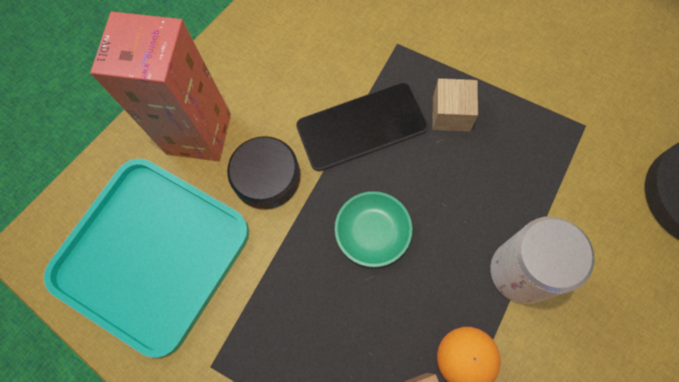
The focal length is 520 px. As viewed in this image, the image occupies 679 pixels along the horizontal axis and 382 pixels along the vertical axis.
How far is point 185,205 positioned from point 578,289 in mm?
472

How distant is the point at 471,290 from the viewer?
59.6 centimetres

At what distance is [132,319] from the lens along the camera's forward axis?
1.961 feet

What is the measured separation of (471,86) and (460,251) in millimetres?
196

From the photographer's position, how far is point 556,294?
50.1 centimetres

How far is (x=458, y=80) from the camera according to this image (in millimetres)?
628

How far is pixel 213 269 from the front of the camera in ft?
2.009

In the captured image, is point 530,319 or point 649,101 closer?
point 530,319

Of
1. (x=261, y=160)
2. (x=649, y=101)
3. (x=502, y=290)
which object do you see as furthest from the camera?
(x=649, y=101)

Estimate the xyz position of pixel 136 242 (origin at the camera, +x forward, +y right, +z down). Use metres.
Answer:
(0.626, -0.243, 0.061)

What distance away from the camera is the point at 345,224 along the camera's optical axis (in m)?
0.617

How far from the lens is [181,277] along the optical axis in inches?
24.05

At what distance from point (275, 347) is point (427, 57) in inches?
16.31

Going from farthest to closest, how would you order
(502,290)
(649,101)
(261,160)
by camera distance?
(649,101)
(261,160)
(502,290)

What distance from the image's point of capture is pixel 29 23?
5.672 ft

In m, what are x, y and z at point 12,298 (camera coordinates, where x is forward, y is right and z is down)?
(1.446, -0.906, 0.297)

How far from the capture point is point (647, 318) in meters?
0.581

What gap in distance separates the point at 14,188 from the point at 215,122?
1.238 m

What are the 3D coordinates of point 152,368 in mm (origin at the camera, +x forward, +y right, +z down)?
(583, -209, 199)

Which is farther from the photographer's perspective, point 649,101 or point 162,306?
point 649,101

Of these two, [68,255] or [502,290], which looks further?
[68,255]

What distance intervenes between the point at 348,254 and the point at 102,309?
291mm

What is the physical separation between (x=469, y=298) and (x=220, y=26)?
485 millimetres
